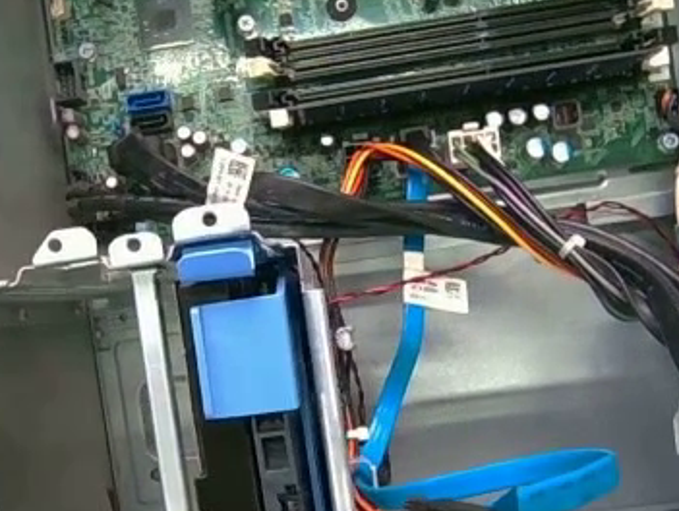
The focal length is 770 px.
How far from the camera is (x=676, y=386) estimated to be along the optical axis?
1.069 ft

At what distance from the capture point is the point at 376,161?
0.931 feet

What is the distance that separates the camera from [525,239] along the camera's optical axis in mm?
258

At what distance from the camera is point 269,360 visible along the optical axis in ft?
0.560

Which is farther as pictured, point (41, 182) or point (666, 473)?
point (666, 473)

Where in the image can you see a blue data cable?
(496, 480)

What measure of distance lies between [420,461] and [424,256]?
0.333 feet

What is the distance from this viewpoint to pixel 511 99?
1.014ft

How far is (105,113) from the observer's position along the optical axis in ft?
1.025

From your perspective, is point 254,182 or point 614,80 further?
point 614,80

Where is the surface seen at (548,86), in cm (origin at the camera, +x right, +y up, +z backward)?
(7.9, 6.4, -30.8)

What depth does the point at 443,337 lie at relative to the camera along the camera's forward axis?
328 millimetres

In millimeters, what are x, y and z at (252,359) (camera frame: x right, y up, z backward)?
(-20, -23, -170)

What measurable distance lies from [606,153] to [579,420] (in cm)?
11.0

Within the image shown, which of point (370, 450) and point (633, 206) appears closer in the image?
point (370, 450)

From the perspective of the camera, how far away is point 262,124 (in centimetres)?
31.2

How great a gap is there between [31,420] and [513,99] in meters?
0.213

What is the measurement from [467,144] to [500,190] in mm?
29
